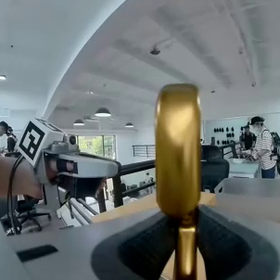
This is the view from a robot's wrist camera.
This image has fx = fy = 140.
Operator: Which one's nearer, pixel (233, 208) or pixel (230, 31)? Reply in plain English.
Robot: Looks like pixel (233, 208).
Operator: Need depth of pixel (201, 73) from the camera. [m] Reply in plain English.
Robot: Maybe 4.53 m.
Operator: From pixel (230, 31), how far is pixel (233, 208), in m? Reply in plain English.
Robot: I'd say 3.52 m.
Operator: Out of pixel (270, 96) and pixel (132, 16), which is closer in? Reply in plain English.
Robot: Pixel (132, 16), it seems.
Operator: What's the camera's distance to pixel (66, 210), in m? Reply in plain English.
Robot: About 2.28 m.
Operator: how about pixel (113, 53), is it farther than 7 m from the camera
Reply YES or NO.
Robot: NO
